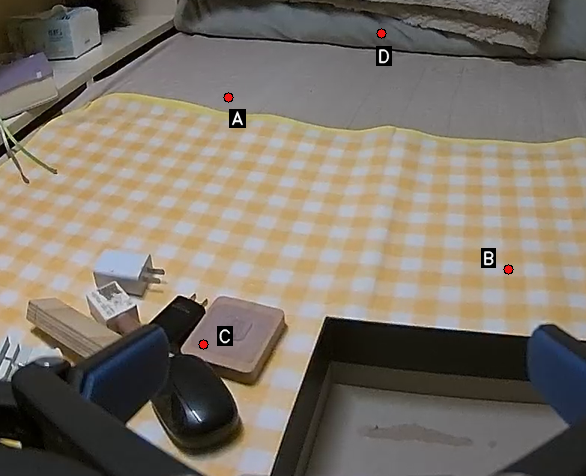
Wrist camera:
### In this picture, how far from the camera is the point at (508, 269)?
50.0 centimetres.

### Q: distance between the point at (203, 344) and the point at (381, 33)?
75.6 centimetres.

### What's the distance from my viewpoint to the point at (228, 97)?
84.0 centimetres.

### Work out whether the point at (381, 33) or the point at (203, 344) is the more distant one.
The point at (381, 33).

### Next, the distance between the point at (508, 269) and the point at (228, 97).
51.8 centimetres.

